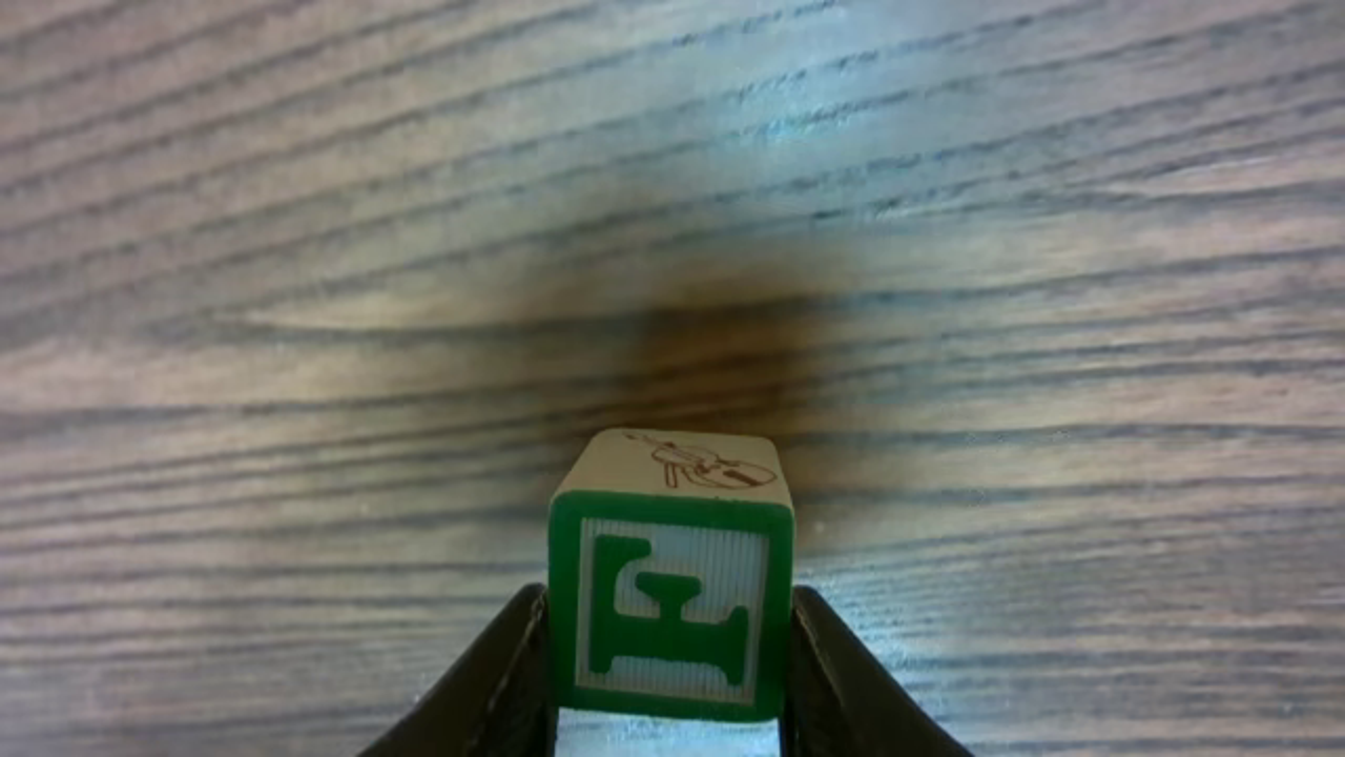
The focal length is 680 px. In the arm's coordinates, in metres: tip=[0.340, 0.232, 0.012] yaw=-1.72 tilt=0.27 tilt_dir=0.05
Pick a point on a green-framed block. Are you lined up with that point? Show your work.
Green-framed block: at (673, 579)
Going straight down, the gripper lands at: (664, 626)
Gap right in the image: about 0.002 m
Gap up in the image: about 0.012 m
Image right, in the arm's axes = (cos(yaw), sin(yaw)) = (cos(-1.72), sin(-1.72)) = (-0.149, -0.989)
Image up, in the arm's axes = (-sin(yaw), cos(yaw)) = (0.989, -0.149)
Move = gap right * image right + gap up * image up = 0.002 * (-0.149, -0.989) + 0.012 * (0.989, -0.149) = (0.012, -0.004) m
Target = tip + move = (0.340, 0.232) + (0.012, -0.004) = (0.352, 0.228) m
Length of the move = sqrt(0.012^2 + (-0.004)^2) = 0.013 m
Lined up (within 0.02 m)? 0.013 < 0.02, so yes
